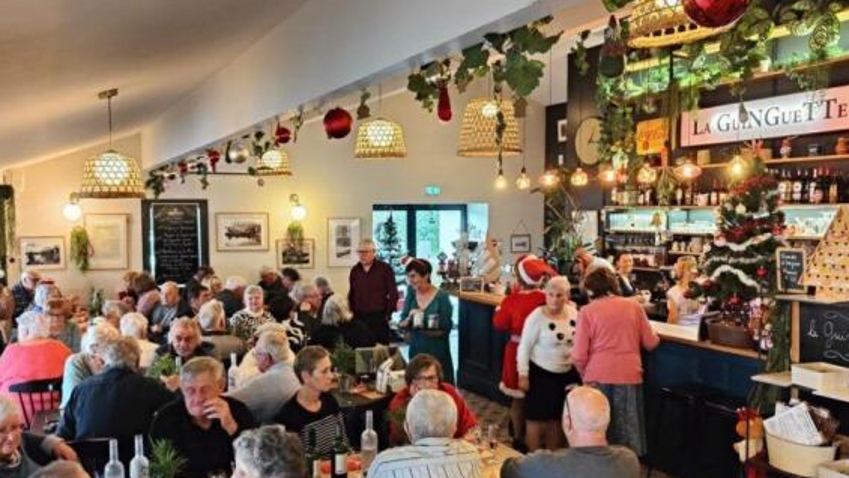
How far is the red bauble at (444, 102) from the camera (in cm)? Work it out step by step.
Opposite edges: (440, 82), (445, 122)
True size ≈ 21.2 cm
Apparent size = sqrt((445 - 440)^2 + (122 - 82)^2) = 40 px
Focal length ≈ 700 px
Distance from the camera = focal length * true size / apparent size = 700 * 21.2 / 40 = 371.0 cm
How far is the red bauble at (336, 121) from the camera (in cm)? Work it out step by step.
Opposite edges: (337, 106), (337, 139)
True size ≈ 20.3 cm
Apparent size = 139 - 106 = 33 px
Distance from the camera = focal length * true size / apparent size = 700 * 20.3 / 33 = 430.6 cm
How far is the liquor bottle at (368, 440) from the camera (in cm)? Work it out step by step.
Opposite edges: (367, 410), (367, 470)
True size ≈ 30.3 cm
Apparent size = 470 - 410 = 60 px
Distance from the camera = focal length * true size / apparent size = 700 * 30.3 / 60 = 353.5 cm
